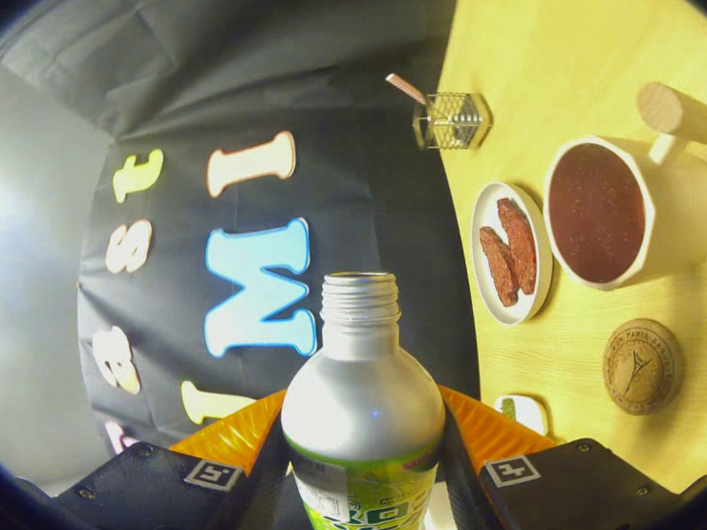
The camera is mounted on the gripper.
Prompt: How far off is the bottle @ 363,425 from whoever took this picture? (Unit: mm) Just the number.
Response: 88

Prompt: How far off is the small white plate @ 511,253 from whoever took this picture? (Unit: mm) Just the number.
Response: 347

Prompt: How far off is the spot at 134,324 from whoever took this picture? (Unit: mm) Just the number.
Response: 731

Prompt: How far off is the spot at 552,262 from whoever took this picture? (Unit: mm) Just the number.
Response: 275

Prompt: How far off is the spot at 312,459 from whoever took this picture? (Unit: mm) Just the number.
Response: 89

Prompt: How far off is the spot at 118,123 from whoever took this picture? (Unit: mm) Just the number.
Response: 888

